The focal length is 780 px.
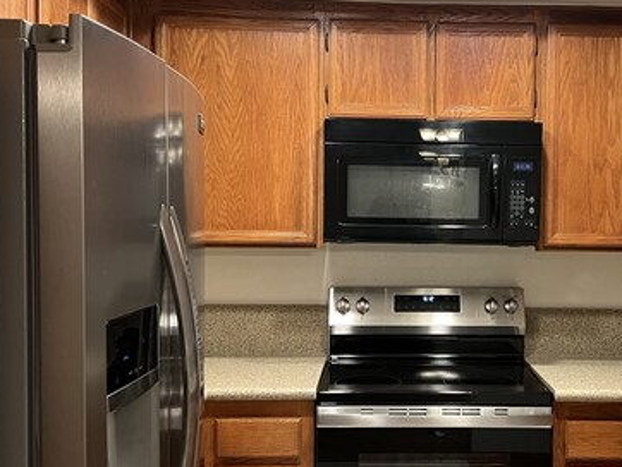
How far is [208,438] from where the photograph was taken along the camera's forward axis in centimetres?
255

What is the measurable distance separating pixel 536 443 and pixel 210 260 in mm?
1432

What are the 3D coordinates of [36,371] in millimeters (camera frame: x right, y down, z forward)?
(-392, 200, 1190)

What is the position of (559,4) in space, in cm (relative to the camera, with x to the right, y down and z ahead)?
(89, -82, 271)

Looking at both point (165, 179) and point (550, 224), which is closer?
point (165, 179)

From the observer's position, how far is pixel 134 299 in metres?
1.37

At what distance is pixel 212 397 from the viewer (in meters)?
2.54

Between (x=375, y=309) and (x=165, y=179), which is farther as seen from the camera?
(x=375, y=309)

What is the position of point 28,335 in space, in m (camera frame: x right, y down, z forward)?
(-0.40, 0.15, 1.19)

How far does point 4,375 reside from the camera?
1.19 metres

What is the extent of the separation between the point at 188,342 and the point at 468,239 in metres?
1.42

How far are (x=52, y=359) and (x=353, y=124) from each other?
1714mm

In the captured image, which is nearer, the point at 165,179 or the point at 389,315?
the point at 165,179

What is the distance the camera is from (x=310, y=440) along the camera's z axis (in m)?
2.53

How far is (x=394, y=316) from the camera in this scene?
2.96 m

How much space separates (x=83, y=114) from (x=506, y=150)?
1801 millimetres

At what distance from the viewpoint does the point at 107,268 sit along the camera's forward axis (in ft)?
4.14

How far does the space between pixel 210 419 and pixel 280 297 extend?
0.69 metres

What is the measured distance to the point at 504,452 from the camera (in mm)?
2464

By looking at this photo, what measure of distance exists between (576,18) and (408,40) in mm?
616

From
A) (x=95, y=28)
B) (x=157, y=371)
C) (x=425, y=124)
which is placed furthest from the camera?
(x=425, y=124)

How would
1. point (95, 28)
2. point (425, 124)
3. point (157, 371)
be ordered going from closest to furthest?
point (95, 28) < point (157, 371) < point (425, 124)

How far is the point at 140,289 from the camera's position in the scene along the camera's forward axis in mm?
1390
